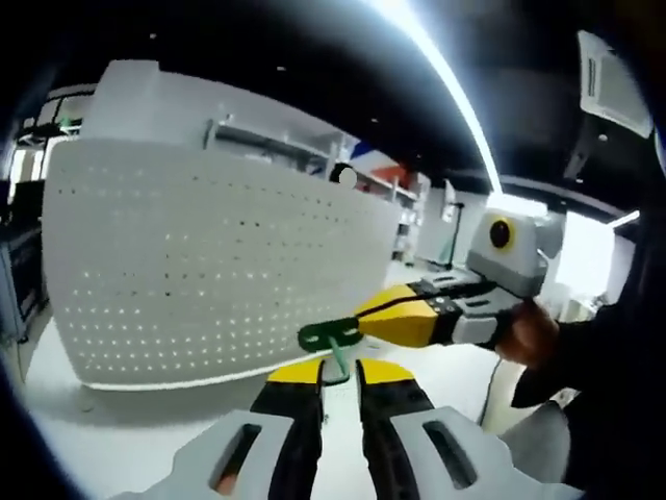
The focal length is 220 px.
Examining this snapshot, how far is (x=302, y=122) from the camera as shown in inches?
109.83

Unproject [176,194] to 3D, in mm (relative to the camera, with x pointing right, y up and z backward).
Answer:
(-195, 74, -211)

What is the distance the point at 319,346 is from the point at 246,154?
2756mm

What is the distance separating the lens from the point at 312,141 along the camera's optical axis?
3.003 meters

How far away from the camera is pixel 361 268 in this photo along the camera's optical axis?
49.2 cm

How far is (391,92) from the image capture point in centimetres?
215.9

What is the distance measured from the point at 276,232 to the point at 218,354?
0.740ft

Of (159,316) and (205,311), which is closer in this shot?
(159,316)

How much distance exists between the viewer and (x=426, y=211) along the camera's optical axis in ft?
16.930

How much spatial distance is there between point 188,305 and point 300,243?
0.204m

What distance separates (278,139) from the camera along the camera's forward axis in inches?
82.09

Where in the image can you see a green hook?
(333,343)

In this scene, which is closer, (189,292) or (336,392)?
(189,292)

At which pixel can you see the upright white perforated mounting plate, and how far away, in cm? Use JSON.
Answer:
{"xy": [208, 271], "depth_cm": 26.7}

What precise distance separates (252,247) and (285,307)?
0.130 metres

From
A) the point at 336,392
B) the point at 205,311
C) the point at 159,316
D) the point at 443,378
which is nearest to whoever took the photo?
the point at 159,316

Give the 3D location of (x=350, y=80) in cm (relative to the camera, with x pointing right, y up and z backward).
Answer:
(16.4, 207.8, -203.6)

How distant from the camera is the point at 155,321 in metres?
0.220

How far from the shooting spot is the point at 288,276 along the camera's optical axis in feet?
1.194
